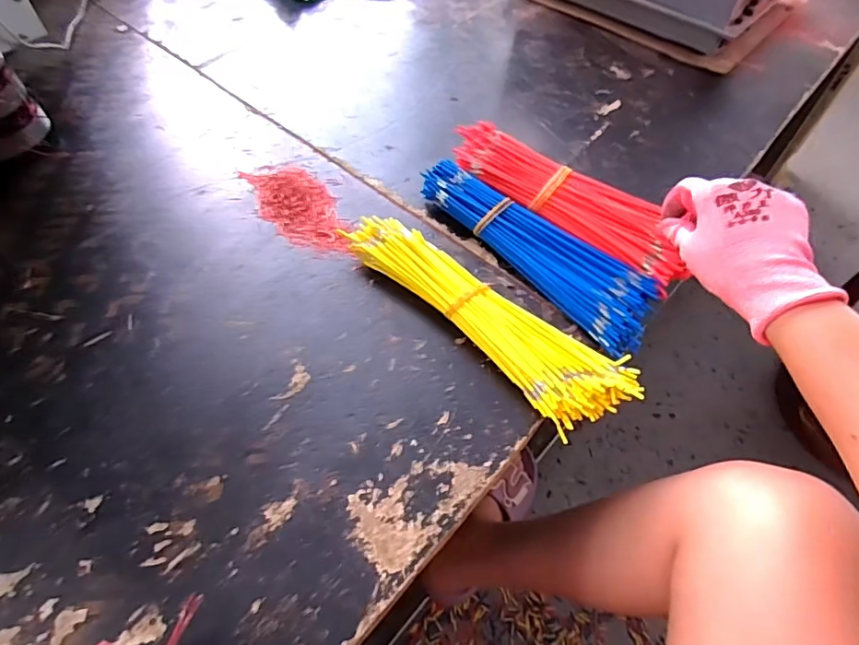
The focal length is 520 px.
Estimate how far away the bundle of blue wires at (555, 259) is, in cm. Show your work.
Edges: (439, 160), (644, 333)
Real size: about 24.5 cm
Size in the image = sqrt((644 - 439)^2 + (333 - 160)^2) = 268 px
Distance = focal length * real size / size in the image = 520 * 24.5 / 268 = 47.5 cm
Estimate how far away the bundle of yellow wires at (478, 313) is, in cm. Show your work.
Edges: (388, 217), (609, 412)
Real size: about 24.7 cm
Size in the image = sqrt((609 - 388)^2 + (412 - 217)^2) = 295 px
Distance = focal length * real size / size in the image = 520 * 24.7 / 295 = 43.5 cm
